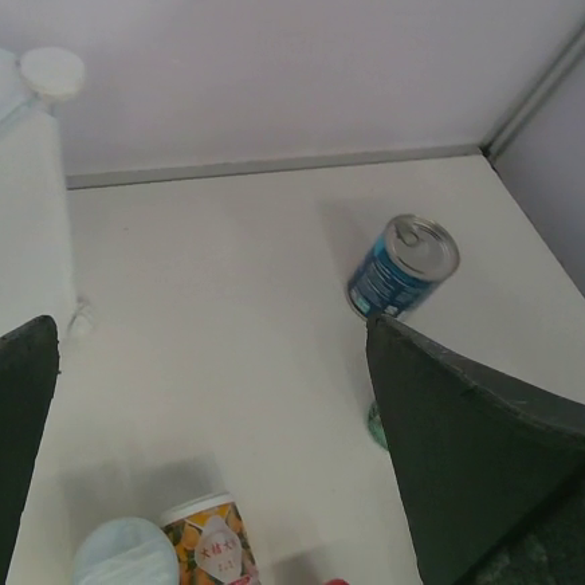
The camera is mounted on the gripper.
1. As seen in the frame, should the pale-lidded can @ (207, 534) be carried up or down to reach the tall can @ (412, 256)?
Up
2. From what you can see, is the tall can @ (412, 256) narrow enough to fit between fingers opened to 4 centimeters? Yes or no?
No
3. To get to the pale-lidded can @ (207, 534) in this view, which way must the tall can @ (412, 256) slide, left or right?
Left
